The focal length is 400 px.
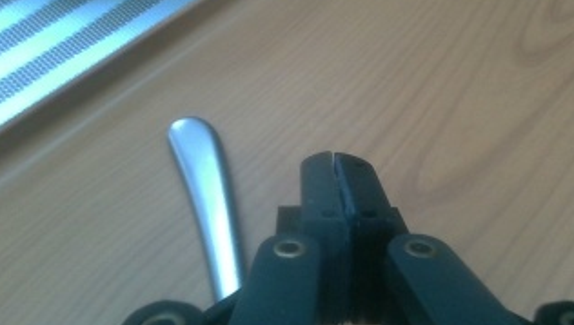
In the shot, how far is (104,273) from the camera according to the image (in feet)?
0.425

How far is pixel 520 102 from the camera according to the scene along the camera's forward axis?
0.576ft

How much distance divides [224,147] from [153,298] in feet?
0.193

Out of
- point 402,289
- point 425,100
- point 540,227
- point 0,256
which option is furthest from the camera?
point 425,100

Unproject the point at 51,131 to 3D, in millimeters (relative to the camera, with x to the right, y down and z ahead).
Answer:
(-87, -11, 147)

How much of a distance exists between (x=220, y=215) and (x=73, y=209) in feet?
0.167

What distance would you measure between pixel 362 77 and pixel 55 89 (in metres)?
0.123

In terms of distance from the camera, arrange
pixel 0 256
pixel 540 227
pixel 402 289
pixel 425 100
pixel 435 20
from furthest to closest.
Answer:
pixel 435 20 > pixel 425 100 > pixel 540 227 > pixel 0 256 > pixel 402 289

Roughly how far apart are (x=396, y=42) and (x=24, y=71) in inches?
6.45

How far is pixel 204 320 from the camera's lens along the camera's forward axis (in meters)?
0.059

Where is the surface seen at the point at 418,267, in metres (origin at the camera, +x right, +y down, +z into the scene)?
(0.022, 0.018, 0.066)

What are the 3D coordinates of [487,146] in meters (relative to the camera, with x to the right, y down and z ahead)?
(0.084, -0.007, 0.163)

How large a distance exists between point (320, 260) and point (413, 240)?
0.062 feet

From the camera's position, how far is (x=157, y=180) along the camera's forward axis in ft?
0.475

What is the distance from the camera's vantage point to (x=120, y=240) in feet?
0.441

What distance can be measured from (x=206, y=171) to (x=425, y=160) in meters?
0.087

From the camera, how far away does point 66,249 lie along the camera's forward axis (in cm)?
13.2

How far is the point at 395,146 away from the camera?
0.160 meters

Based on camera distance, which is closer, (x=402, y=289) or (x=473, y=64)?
(x=402, y=289)

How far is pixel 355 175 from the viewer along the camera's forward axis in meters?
0.090

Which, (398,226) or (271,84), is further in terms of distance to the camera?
(271,84)

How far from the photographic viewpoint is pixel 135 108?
157 mm

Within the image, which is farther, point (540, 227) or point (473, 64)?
point (473, 64)
